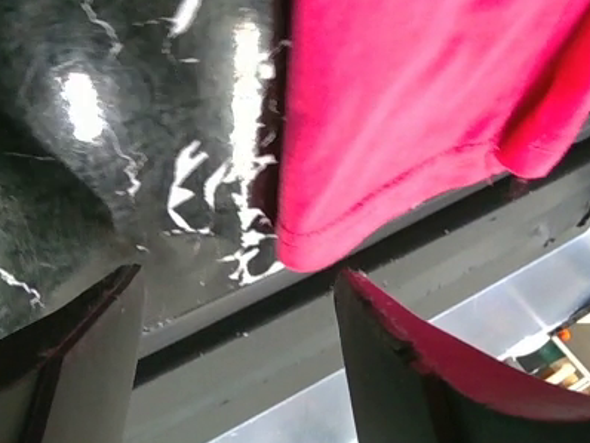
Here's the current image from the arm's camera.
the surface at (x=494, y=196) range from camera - 11.8 in
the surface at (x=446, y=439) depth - 2.8 in
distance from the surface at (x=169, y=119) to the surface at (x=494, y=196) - 8.4 in
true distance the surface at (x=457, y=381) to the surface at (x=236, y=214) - 4.1 in
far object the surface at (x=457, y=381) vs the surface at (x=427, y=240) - The surface at (x=427, y=240)
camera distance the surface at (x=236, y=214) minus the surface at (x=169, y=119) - 1.8 in
